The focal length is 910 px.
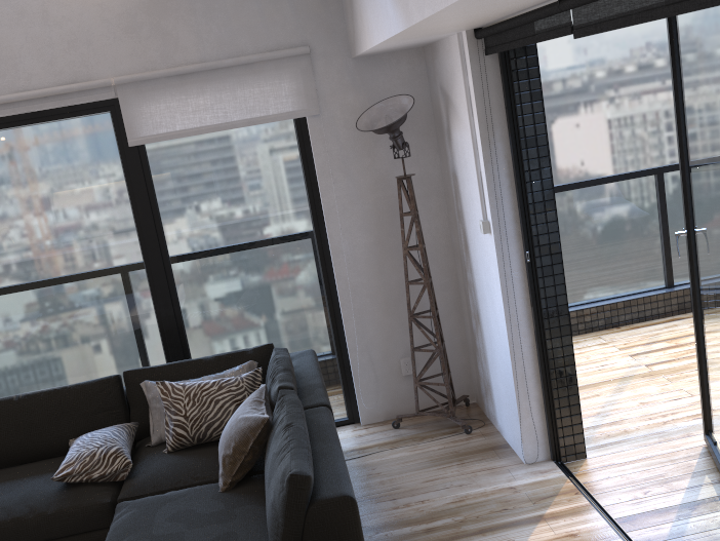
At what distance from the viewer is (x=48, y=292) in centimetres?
502

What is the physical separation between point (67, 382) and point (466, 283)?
2300mm

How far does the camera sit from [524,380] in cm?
430

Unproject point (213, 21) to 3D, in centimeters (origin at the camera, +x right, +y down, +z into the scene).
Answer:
(-76, -130, 481)

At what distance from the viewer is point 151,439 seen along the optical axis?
4.40 metres

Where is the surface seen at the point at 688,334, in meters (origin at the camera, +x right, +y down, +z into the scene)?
(2.19, 0.42, 6.02)

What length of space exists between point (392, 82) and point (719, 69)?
7.13ft

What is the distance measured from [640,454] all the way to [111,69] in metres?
3.31

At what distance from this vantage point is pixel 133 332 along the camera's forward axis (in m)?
5.12

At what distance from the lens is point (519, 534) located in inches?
146

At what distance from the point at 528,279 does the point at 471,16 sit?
1.44 m

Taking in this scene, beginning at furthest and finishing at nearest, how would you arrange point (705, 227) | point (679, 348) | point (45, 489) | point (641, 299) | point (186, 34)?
point (641, 299) > point (679, 348) > point (186, 34) > point (45, 489) > point (705, 227)

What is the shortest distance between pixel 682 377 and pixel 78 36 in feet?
12.6

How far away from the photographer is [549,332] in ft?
14.0

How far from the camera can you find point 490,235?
4.22 metres

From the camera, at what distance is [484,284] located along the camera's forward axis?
4.53 meters

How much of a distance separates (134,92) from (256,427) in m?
2.06

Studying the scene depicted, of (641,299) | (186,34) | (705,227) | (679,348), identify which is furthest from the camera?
(641,299)

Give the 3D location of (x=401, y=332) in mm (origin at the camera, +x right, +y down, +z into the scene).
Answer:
(239, 354, 5217)

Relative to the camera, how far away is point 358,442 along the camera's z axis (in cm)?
502

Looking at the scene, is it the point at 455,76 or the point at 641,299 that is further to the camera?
the point at 641,299

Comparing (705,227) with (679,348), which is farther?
(679,348)

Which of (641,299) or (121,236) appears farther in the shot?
(641,299)
